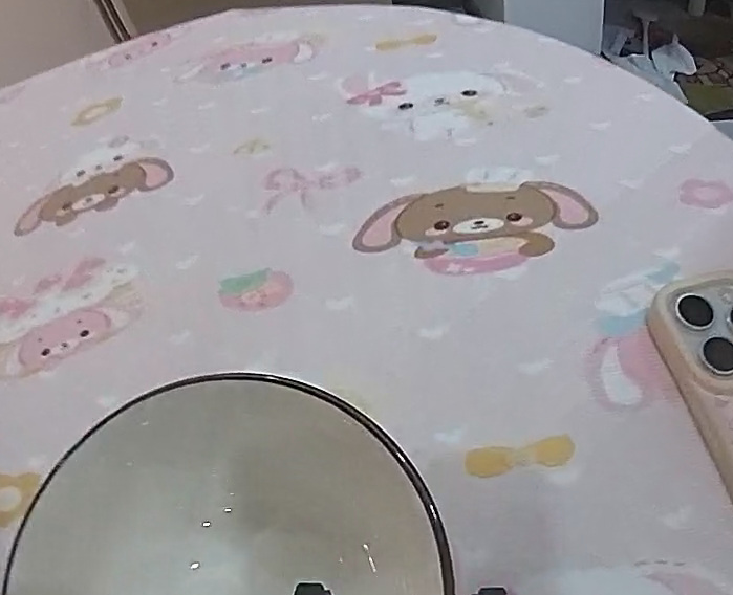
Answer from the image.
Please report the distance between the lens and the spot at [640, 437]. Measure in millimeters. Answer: 198
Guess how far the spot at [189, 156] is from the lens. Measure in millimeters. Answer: 335
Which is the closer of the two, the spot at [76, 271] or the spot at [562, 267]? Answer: spot at [562, 267]
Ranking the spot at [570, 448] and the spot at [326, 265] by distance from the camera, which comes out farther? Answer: spot at [326, 265]
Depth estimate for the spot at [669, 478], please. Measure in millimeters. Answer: 187
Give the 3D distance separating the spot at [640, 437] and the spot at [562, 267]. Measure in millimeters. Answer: 77
